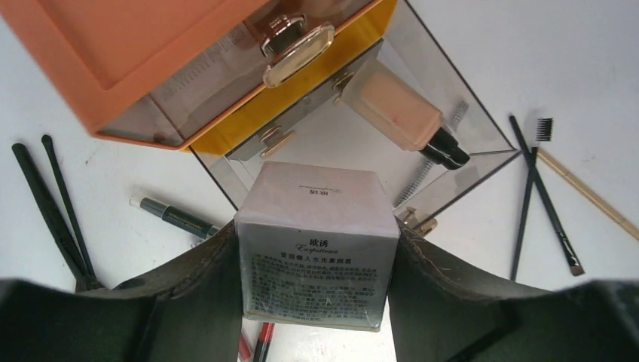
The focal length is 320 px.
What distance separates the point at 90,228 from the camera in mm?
336

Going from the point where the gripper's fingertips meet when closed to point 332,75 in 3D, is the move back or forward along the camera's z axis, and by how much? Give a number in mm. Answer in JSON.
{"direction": "forward", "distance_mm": 108}

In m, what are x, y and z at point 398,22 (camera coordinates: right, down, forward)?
(0.074, -0.153, 0.308)

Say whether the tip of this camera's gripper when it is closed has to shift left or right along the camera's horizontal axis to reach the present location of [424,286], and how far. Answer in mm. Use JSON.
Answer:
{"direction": "right", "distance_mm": 28}

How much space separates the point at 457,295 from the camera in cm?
6.2

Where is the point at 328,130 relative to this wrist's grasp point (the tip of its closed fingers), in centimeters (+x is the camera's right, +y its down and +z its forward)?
(1.0, -7.1, 18.1)

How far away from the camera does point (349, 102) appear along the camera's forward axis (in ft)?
0.760

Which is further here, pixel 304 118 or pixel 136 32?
pixel 304 118

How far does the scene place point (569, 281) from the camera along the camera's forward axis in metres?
0.329

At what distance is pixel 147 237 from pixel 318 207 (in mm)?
282

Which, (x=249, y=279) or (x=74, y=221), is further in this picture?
(x=74, y=221)

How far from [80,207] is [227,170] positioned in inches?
8.37

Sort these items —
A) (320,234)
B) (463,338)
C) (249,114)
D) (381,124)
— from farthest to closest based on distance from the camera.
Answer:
(249,114) > (381,124) > (320,234) > (463,338)

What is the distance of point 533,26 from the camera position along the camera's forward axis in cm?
32.5

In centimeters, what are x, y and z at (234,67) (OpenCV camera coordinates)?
(-4.0, -5.3, 14.9)

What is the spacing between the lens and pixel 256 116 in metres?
0.252

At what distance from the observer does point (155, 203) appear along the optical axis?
0.324 m

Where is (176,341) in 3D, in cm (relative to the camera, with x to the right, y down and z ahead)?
(-2.9, 3.2, 6.5)

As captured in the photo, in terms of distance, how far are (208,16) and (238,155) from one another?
0.566 ft

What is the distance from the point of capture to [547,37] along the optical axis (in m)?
0.325

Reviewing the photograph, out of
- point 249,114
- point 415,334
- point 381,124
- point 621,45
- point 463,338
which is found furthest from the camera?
point 621,45

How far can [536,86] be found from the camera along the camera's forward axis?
326 mm

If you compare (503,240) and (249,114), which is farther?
(503,240)

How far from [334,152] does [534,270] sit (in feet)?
0.779

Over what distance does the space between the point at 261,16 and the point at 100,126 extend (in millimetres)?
74

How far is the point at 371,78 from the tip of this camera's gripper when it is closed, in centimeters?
12.0

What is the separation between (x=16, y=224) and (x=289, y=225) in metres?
0.384
